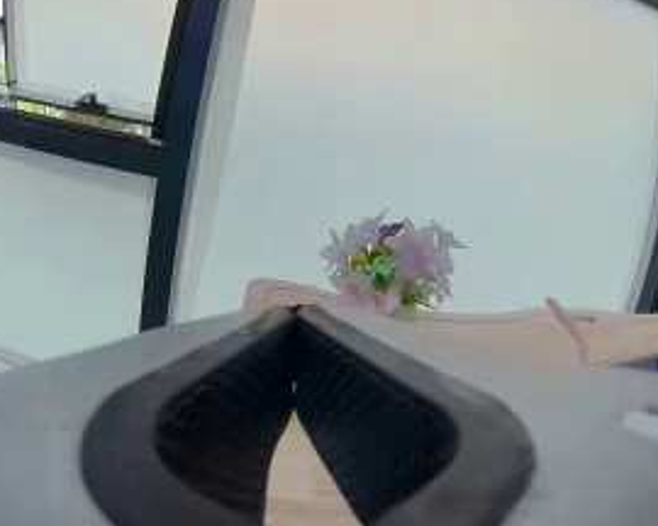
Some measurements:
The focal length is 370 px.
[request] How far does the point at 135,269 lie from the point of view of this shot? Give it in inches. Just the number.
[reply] 39.4
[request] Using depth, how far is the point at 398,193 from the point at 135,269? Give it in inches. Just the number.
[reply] 30.6
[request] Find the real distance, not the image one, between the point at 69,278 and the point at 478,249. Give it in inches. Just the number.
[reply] 48.6
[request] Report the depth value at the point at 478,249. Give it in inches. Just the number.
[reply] 43.8
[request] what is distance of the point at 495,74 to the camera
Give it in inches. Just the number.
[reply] 36.6
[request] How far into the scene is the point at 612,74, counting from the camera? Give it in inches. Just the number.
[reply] 38.2
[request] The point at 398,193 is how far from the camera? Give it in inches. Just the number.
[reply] 40.2
